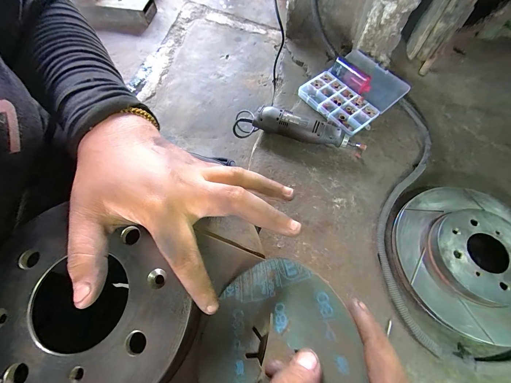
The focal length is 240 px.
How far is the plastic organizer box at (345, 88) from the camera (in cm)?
57.6
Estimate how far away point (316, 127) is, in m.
0.498
